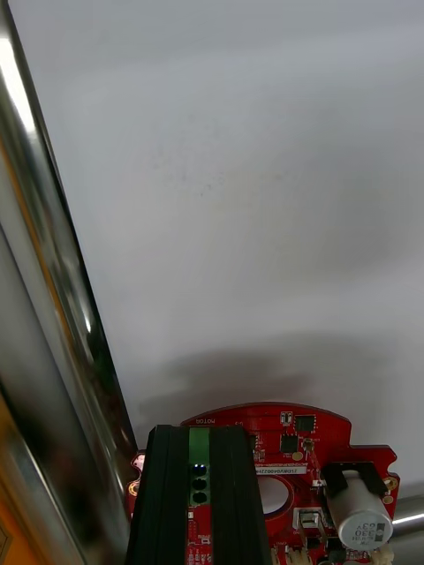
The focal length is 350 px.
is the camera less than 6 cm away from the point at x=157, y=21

no

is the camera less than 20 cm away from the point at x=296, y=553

yes

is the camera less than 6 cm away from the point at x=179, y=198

no

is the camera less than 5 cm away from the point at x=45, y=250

no

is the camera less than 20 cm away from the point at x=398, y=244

yes

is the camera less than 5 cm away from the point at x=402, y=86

no

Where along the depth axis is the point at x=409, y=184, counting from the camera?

10.3 cm

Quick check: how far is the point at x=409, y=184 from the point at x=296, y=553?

13.0 cm

